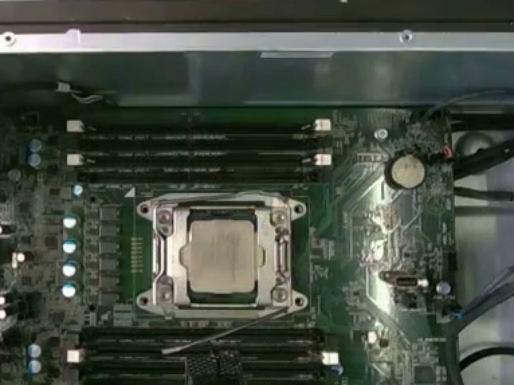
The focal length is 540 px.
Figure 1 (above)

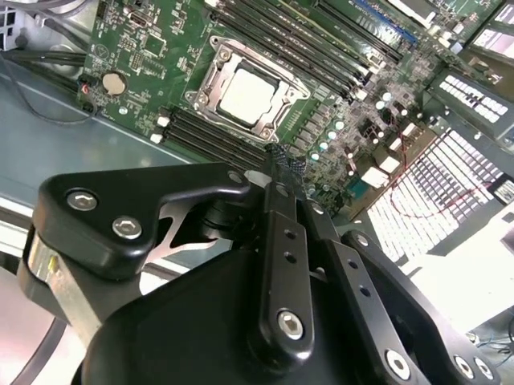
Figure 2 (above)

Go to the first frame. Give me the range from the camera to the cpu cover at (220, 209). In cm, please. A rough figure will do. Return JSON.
{"result_cm": 32}
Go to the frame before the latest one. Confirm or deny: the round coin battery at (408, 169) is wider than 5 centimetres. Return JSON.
{"result": false}
